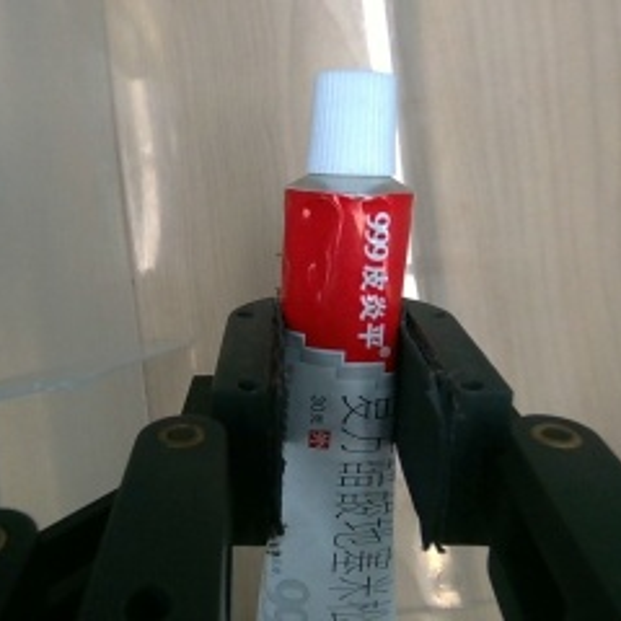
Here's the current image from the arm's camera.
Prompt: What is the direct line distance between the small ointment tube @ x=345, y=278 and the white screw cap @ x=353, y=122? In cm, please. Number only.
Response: 2.6

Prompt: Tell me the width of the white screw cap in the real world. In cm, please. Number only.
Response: 1.4

